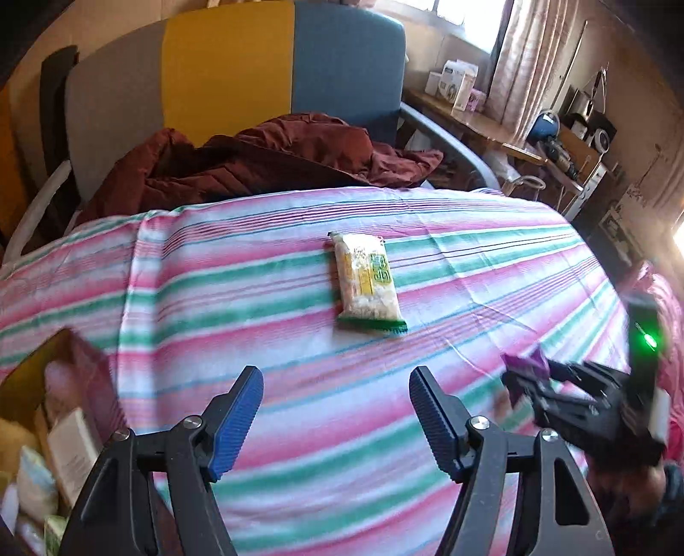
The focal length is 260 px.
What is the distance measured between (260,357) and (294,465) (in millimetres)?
85

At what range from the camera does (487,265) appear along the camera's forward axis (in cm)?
29.9

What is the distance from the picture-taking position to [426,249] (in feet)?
0.961

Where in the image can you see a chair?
(231, 64)

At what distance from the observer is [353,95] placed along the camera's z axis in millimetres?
622

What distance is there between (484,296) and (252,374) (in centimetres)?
26.4

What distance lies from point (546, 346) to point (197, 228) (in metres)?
0.433

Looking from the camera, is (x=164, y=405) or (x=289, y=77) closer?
(x=164, y=405)

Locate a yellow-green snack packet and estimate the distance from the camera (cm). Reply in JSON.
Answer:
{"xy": [367, 282], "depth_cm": 22.7}

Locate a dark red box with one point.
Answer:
(56,411)

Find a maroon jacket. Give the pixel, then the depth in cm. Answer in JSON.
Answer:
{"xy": [257, 158], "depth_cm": 35.0}

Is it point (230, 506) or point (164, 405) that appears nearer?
point (230, 506)

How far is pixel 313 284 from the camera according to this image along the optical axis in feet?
0.786

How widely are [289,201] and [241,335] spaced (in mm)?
178

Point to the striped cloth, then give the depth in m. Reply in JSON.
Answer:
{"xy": [257, 265], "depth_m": 0.240}

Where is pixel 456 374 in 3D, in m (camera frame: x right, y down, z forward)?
(0.107, 0.067, 0.212)

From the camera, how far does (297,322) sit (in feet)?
0.708

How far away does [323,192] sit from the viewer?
321mm

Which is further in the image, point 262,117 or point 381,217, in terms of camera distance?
point 262,117

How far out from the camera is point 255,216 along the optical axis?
0.280m

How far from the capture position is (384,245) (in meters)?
0.281

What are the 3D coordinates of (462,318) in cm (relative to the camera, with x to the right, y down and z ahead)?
(12.8, 2.0, 24.6)

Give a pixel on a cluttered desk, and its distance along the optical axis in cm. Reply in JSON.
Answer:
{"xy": [470, 120], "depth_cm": 74.0}
